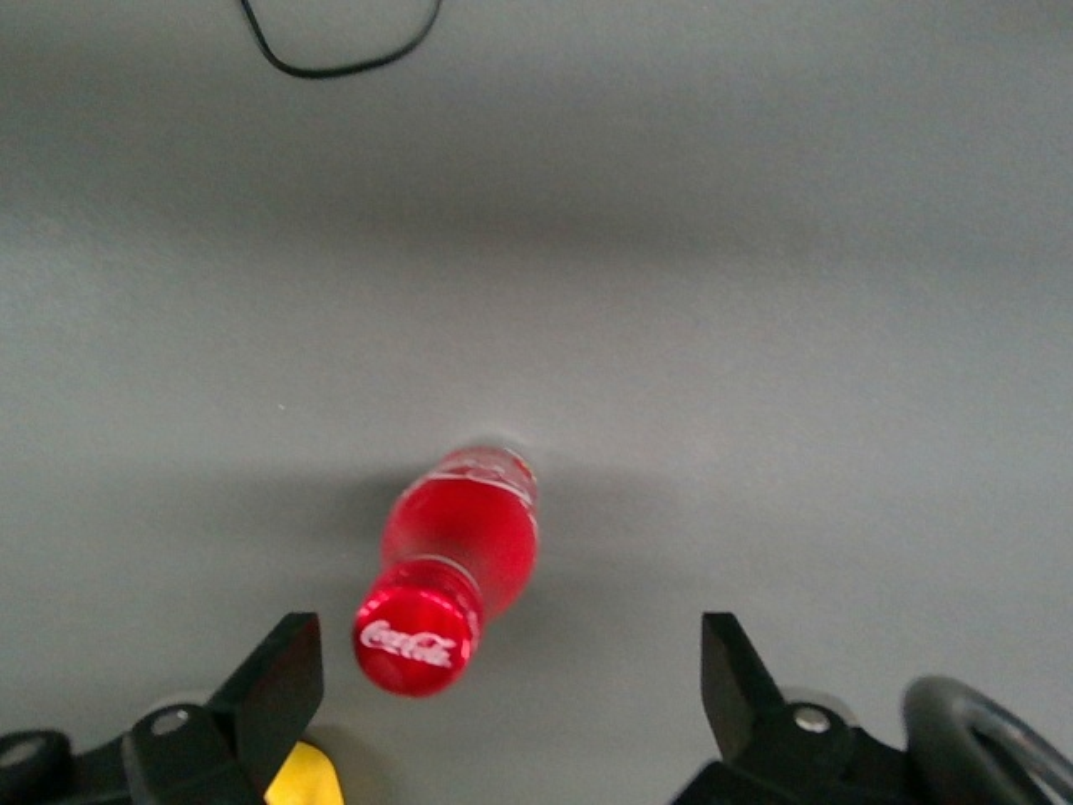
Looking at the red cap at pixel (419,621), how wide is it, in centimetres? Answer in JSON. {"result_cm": 2.5}
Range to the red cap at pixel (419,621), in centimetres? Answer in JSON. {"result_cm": 13.4}
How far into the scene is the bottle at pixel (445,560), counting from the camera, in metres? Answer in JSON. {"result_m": 0.149}
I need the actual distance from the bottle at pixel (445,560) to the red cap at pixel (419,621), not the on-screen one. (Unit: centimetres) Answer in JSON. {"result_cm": 1.8}
